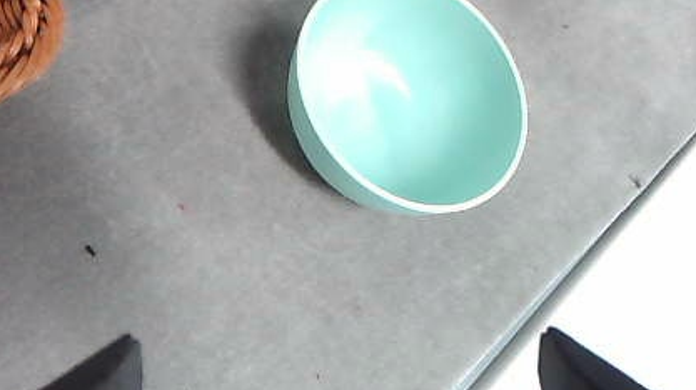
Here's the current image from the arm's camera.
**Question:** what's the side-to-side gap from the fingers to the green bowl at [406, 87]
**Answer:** 3.3 centimeters right

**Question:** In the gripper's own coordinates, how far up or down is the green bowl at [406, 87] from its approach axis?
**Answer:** 3.0 centimeters down

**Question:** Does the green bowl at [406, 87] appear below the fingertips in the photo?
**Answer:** No

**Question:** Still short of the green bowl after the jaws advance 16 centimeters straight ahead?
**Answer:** Yes

